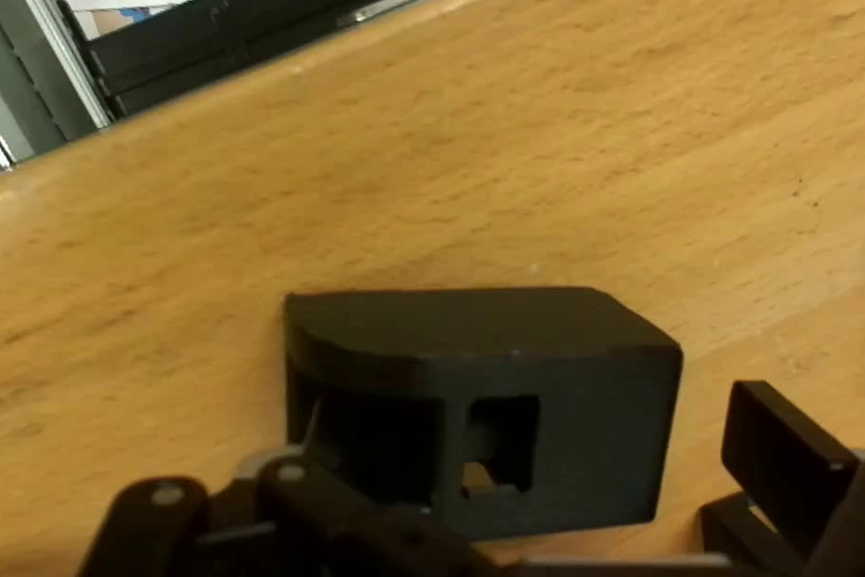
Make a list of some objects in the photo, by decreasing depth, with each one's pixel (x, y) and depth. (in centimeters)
1. black plastic part: [730, 527], 20.6 cm
2. black plastic part: [501, 413], 15.2 cm

